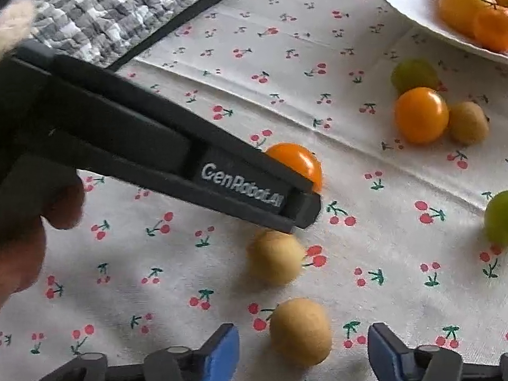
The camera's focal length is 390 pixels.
Leave the rightmost of the two items and take the other. Which one gets taken, the brown round fruit at [300, 326] or the orange fruit at [420, 112]?

The brown round fruit

Left or right: which direction should I push the orange fruit at [420, 112] to widen its gap from the photo's centre line?

Right

In pixel coordinates with the origin at the top-left and y increasing downward, which has the smaller y value: the brown round fruit at [300, 326] or the orange fruit at [420, 112]?

The orange fruit

Suppose one were moved onto the camera's line of sight to the other, both keeping their distances. Which of the brown round fruit at [300, 326] or the orange fruit at [420, 112] would be blocked?

The orange fruit

